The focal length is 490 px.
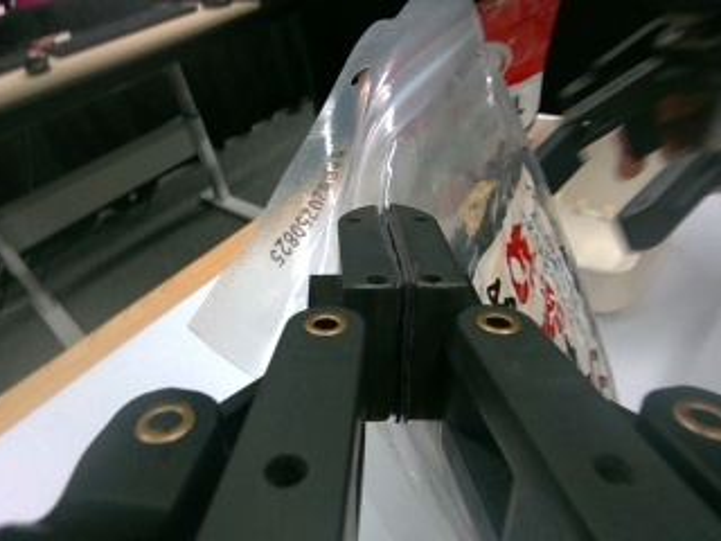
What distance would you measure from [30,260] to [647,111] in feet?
7.333

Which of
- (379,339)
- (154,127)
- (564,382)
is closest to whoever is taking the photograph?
(564,382)

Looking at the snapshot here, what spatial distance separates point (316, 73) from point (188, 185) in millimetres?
1117

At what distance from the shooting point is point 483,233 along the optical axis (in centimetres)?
13.8

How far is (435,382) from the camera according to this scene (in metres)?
0.091

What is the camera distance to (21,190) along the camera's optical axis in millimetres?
1688

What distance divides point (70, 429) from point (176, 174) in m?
2.209

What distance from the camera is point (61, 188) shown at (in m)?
1.561

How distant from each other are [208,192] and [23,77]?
99.0 centimetres

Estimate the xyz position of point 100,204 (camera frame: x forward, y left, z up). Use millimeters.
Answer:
(1676, 910, 232)

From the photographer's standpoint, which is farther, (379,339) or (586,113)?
(586,113)

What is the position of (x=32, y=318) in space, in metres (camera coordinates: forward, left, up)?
(1.645, 1.131, -0.167)

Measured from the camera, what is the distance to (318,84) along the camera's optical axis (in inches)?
56.09

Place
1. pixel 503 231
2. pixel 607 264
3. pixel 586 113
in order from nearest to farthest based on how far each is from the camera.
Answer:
pixel 503 231, pixel 586 113, pixel 607 264

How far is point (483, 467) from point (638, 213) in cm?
15.1

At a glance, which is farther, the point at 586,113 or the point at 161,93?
the point at 161,93

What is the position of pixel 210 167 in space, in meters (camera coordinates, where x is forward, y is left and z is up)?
(1.902, 0.590, 0.403)

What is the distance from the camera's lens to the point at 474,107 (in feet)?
0.508

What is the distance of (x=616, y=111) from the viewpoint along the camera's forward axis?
239 mm

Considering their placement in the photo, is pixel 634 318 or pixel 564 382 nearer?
pixel 564 382

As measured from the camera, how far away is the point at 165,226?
1.996 metres

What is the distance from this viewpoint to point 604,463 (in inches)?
2.13
